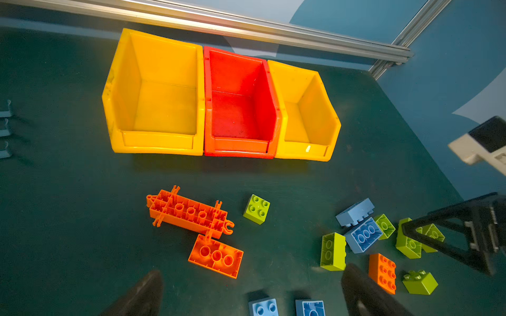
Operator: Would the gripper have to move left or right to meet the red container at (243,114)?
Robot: For the red container at (243,114), it's left.
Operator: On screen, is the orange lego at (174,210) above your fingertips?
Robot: Yes.
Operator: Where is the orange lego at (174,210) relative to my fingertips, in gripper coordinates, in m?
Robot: Move the gripper 0.092 metres left, 0.053 metres down and 0.116 metres forward.
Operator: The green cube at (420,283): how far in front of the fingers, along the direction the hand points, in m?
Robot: Still 0.112 metres.
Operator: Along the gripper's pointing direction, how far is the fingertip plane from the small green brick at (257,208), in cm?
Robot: About 15.3 centimetres, forward only.
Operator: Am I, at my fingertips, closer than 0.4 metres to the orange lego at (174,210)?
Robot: Yes.
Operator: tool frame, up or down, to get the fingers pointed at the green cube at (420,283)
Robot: In the end effector's frame, the vertical direction toward the green cube at (420,283) is down.
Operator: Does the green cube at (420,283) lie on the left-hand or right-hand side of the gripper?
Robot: That's right.
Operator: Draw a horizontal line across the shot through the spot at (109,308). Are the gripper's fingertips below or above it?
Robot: The gripper's fingertips appear above the spot at (109,308) in the shot.
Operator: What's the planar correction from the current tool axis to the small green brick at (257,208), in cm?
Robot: It's 1.3 centimetres right and 8.2 centimetres down.
